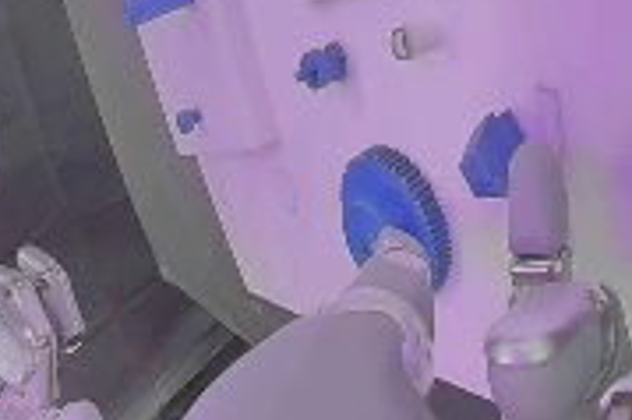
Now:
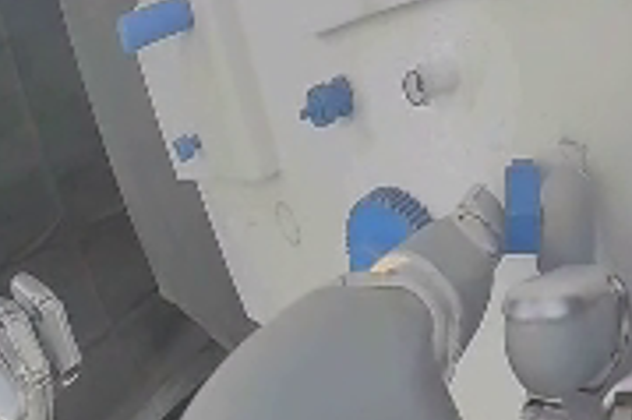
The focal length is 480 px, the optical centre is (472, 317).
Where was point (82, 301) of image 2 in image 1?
[85, 287]
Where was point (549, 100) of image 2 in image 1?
[524, 51]
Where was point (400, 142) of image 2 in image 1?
[389, 99]
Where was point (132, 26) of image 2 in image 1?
[134, 2]
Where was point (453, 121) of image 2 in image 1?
[438, 77]
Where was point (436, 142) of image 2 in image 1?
[422, 98]
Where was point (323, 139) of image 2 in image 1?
[317, 102]
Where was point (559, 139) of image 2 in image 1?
[535, 86]
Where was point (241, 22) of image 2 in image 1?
out of view
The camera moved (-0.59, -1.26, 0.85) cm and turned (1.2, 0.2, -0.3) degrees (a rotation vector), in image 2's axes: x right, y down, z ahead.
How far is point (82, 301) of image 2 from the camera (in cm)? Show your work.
Match in image 1: (85, 287)
Lens distortion: too large to triangulate
Depth ≈ 94.0 cm
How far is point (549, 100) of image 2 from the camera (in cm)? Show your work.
Match in image 1: (524, 51)
Lens distortion: too large to triangulate
Depth ≈ 13.3 cm
